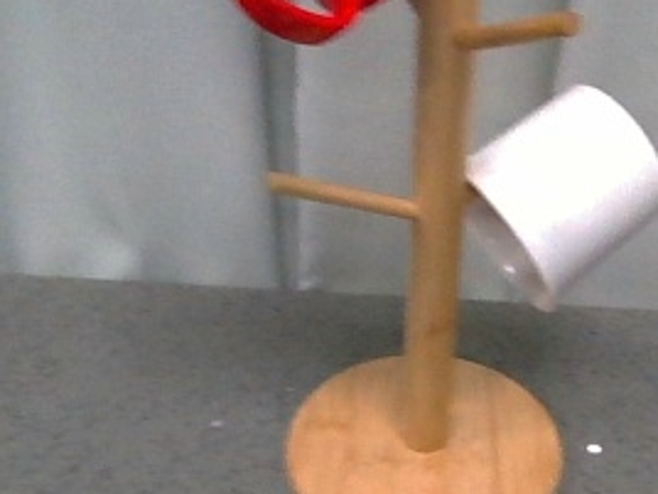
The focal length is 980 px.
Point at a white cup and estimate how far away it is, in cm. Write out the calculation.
Pixel: (570, 180)
Opposite edges: (506, 130), (616, 246)
Span in pixels = √((616 - 506)² + (246 - 130)²) = 160 px
Physical span ≈ 6.4 cm
Distance = focal length × physical span / span in pixels = 980 × 6.4 / 160 = 39.2 cm
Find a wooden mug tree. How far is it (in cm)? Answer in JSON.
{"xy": [423, 458], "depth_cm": 45.6}
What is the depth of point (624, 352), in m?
0.550
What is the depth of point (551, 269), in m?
0.382
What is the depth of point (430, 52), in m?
0.336
